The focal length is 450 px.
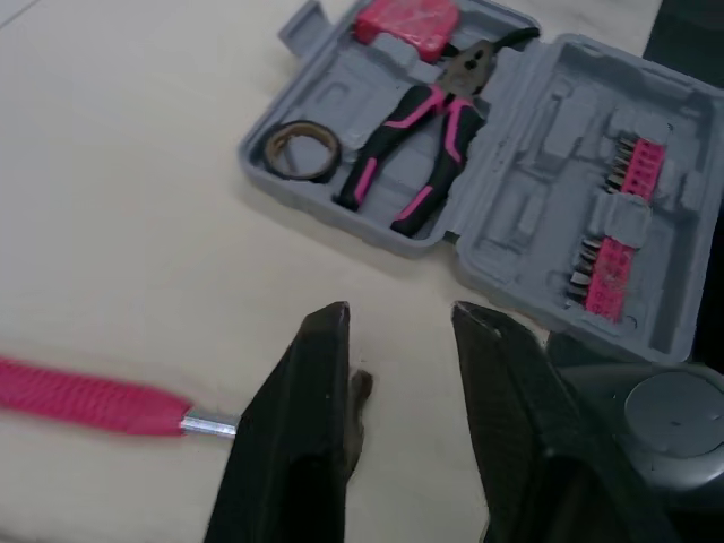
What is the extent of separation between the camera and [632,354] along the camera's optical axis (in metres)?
0.204

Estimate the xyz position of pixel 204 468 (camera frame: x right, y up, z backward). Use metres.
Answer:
(-0.071, -0.085, -0.191)

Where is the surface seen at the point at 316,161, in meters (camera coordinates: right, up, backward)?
(-0.029, 0.062, -0.250)

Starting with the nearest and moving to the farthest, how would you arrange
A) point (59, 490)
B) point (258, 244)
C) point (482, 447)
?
point (482, 447), point (59, 490), point (258, 244)

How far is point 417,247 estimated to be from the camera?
225 mm

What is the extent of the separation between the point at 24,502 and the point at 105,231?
0.420ft

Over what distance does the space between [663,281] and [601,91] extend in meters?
0.136

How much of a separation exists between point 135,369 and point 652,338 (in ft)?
0.832

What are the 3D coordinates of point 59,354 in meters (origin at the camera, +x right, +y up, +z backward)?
(-0.145, -0.039, -0.207)

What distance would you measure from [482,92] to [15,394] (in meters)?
0.289

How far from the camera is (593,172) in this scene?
10.45 inches

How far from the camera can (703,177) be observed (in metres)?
0.260

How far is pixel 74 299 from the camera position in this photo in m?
0.219

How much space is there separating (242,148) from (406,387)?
15.1cm

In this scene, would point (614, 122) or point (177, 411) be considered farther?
point (614, 122)

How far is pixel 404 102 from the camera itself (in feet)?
0.866

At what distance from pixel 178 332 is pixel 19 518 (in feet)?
0.308

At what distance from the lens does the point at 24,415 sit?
19.1 cm

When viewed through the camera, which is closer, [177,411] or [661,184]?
[177,411]

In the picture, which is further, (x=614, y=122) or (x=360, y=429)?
(x=614, y=122)

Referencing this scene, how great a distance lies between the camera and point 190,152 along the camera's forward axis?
257mm

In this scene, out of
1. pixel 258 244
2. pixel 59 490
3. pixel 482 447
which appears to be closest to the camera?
pixel 482 447

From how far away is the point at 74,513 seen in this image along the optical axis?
18.1cm
